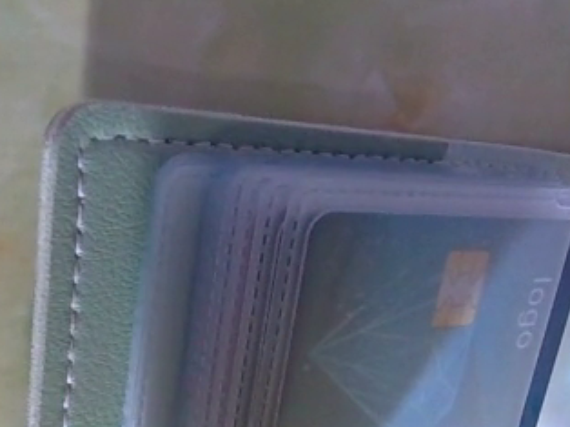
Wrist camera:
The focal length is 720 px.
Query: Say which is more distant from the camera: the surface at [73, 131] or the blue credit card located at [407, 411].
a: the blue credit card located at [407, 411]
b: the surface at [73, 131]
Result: a
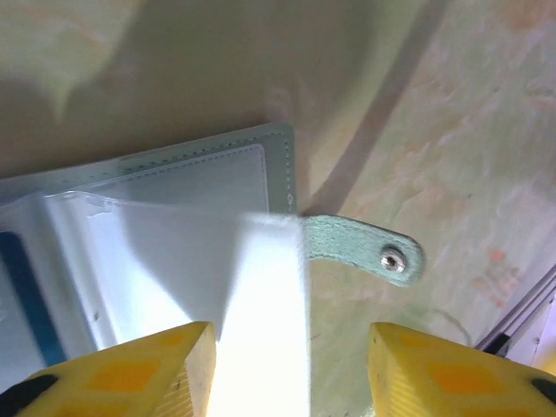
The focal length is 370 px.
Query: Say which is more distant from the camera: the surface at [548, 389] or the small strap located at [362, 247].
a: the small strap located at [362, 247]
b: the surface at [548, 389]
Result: a
